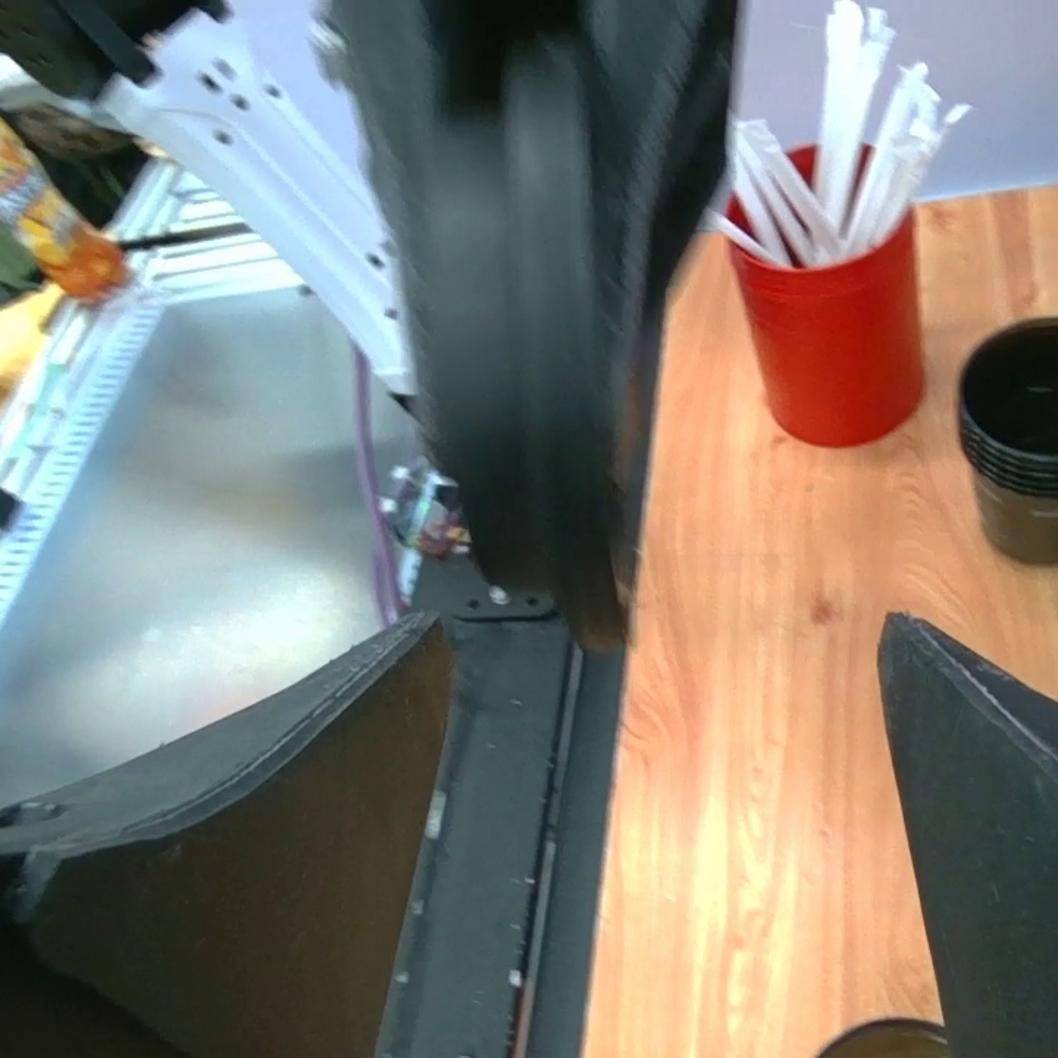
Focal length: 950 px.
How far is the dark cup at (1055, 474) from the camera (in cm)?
51.0
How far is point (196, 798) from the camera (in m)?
0.077
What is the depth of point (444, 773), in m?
0.554
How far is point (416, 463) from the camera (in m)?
0.695
